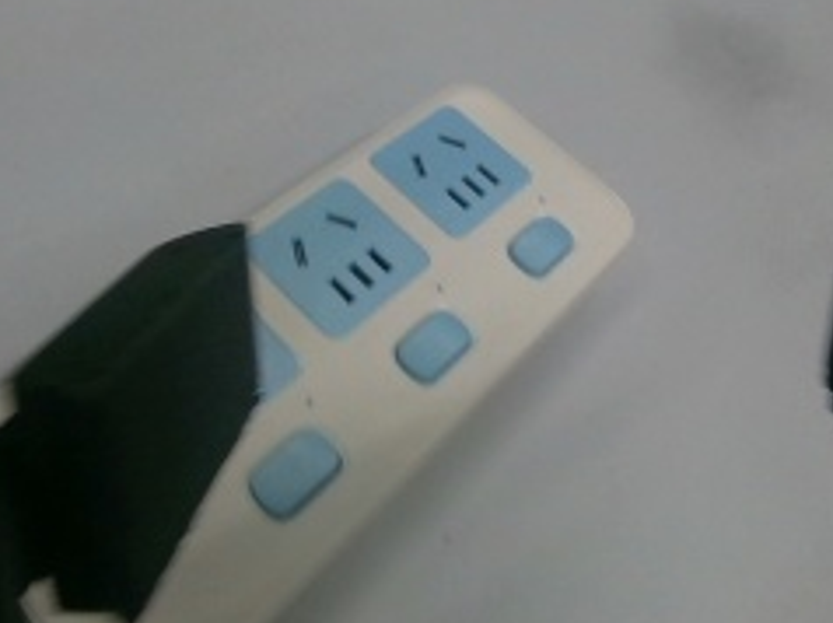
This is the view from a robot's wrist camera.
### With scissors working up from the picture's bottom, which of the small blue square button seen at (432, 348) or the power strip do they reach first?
the small blue square button

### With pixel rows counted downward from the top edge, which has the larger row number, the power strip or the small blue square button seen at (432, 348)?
the small blue square button

